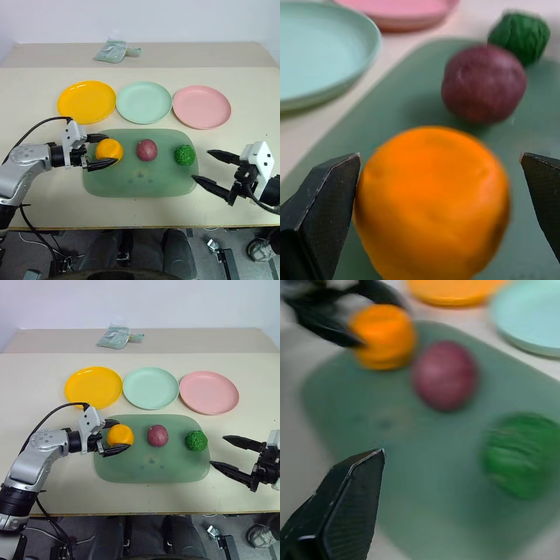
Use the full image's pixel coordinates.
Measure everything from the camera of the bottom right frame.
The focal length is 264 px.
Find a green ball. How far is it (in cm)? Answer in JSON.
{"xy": [522, 455], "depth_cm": 16.5}
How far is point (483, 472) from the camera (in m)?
0.204
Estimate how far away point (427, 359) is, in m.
0.220
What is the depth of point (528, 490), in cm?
16.5
